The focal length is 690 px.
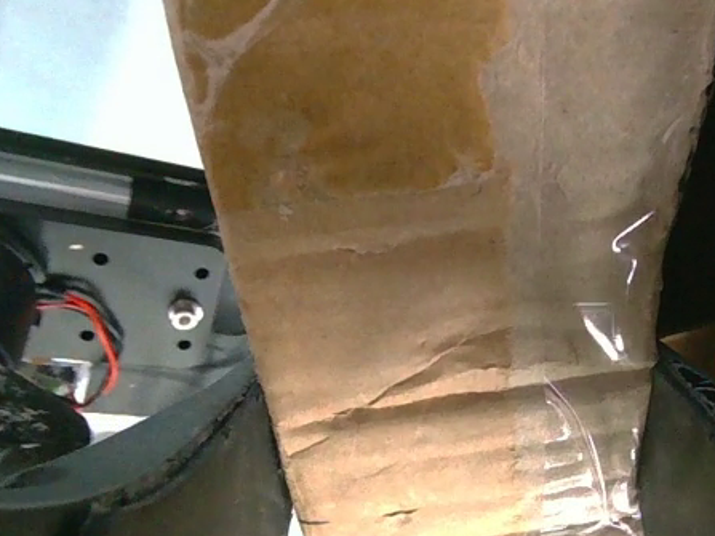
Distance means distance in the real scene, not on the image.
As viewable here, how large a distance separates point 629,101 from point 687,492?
57 mm

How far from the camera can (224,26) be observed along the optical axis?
0.254 ft

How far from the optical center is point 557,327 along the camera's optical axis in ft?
0.341

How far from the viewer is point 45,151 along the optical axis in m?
0.292

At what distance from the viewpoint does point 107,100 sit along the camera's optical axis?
28.4 centimetres

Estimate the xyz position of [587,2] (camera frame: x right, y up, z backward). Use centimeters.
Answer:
(2.7, 3.1, -7.7)

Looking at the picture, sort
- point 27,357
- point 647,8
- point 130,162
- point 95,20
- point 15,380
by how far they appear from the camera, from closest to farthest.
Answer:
point 647,8 < point 15,380 < point 95,20 < point 130,162 < point 27,357

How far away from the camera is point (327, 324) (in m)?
0.100

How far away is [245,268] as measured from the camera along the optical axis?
3.70 inches

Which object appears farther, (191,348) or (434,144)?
(191,348)

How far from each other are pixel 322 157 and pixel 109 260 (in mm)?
247

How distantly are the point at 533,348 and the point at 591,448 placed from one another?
0.028m

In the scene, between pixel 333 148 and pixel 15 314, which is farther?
pixel 15 314

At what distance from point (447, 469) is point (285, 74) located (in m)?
0.072

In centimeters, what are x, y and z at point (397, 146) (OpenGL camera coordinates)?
(0.5, 1.5, -8.6)

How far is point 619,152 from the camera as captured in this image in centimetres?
8.9

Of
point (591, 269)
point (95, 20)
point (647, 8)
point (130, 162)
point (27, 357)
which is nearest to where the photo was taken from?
point (647, 8)

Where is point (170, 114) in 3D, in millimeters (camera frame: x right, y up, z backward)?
(-73, 62, -291)

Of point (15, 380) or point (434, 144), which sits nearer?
point (434, 144)

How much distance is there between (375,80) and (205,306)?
10.48 inches

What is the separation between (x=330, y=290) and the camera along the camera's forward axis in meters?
0.097

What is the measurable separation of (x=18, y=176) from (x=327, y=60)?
24.8 cm

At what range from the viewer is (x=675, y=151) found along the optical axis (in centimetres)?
9.0
